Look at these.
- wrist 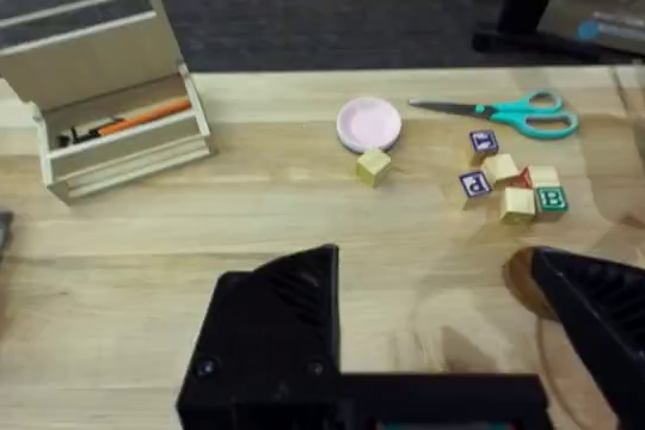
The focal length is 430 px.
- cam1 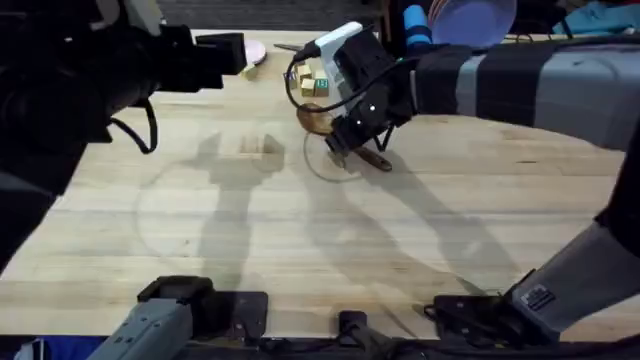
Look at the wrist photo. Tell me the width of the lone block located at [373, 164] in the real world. 1.4 inches
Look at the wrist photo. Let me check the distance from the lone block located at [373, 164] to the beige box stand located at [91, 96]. 14.1 inches
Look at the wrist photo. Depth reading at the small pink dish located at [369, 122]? 22.0 inches
